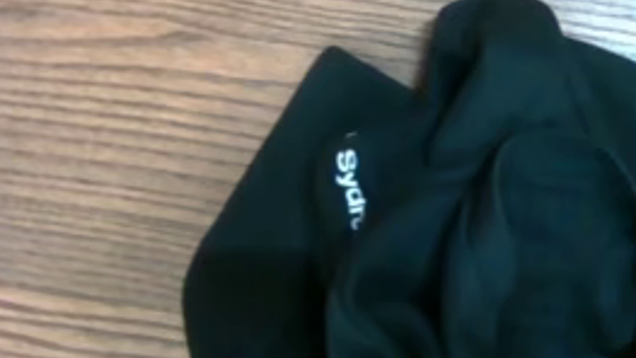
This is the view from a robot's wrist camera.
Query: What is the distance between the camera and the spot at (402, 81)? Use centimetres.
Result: 34.3 centimetres
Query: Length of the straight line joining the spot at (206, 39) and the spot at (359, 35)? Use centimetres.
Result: 6.7 centimetres
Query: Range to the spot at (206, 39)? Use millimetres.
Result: 361 millimetres
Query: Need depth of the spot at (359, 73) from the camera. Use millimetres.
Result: 340 millimetres
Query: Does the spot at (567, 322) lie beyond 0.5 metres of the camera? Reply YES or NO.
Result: NO
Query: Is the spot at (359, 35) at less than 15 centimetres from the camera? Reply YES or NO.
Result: NO
